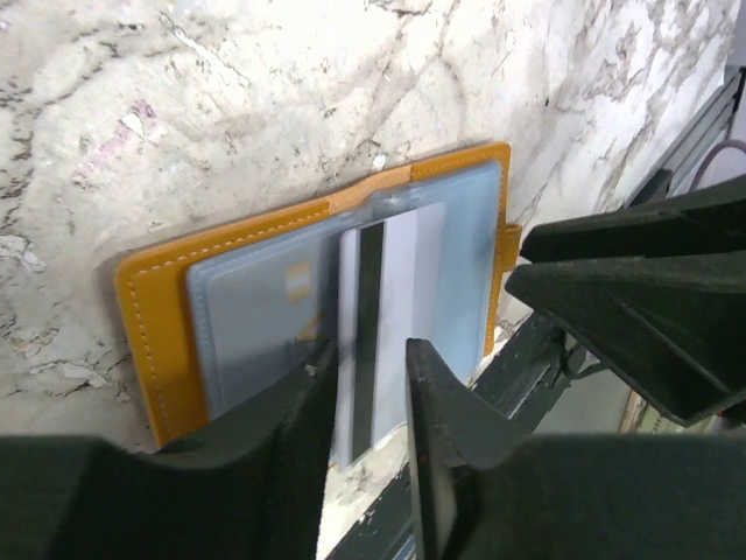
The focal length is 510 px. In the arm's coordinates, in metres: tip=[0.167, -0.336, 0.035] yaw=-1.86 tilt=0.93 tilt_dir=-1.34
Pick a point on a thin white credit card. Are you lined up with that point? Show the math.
Thin white credit card: at (389, 250)
Going straight down, the gripper lands at: (344, 335)
Error right in the picture: about 0.020 m
Error up in the picture: about 0.022 m
Picture right, in the arm's axes = (cos(yaw), sin(yaw)) = (cos(-1.86), sin(-1.86)) = (-0.285, -0.958)
Picture up, in the arm's axes = (-sin(yaw), cos(yaw)) = (0.958, -0.285)
Move = error right * picture right + error up * picture up = 0.020 * (-0.285, -0.958) + 0.022 * (0.958, -0.285) = (0.015, -0.025) m
New position = tip + move = (0.167, -0.336) + (0.015, -0.025) = (0.182, -0.361) m
Length of the move = sqrt(0.015^2 + (-0.025)^2) = 0.029 m
Lined up (within 0.02 m)? 0.029 >= 0.02, so no
